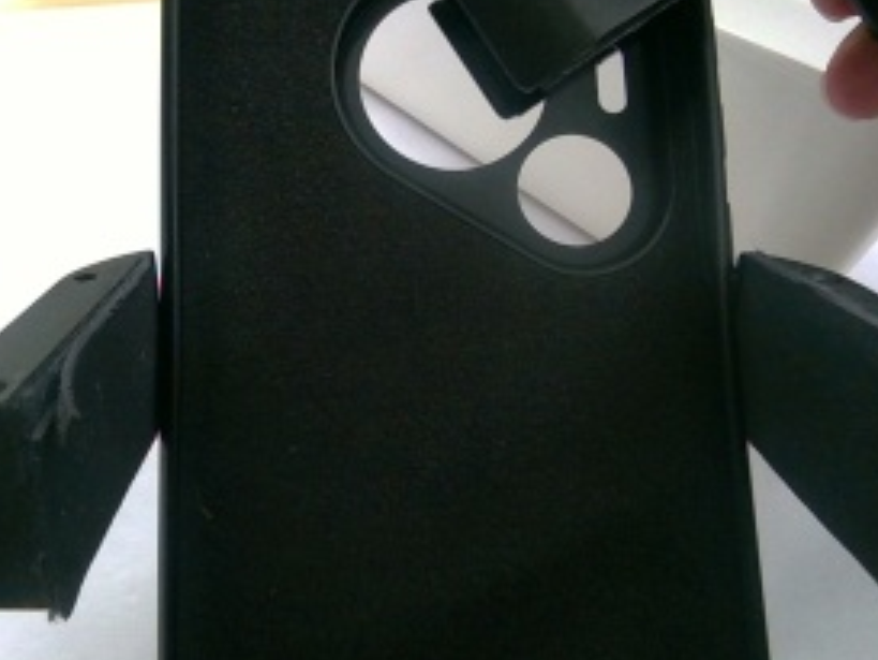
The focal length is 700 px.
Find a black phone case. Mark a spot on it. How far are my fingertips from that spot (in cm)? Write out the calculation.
Where the fingertips would meet: at (432, 296), depth ~ 11.2 cm
Black phone case: at (458, 471), depth ~ 8.7 cm
Ahead = object depth - fingertip depth = 8.7 - 11.2 = -2.5 cm
Right of the fingertips ~ 0.1 cm
Down from the fingertips ~ 2.1 cm
Total distance = sqrt(ahead**2 + right**2 + down**2) = sqrt((-2.5)**2 + 0.1**2 + 2.1**2) = 3.3 cm
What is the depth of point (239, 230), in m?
0.096
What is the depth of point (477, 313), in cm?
9.3
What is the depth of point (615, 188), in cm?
26.5
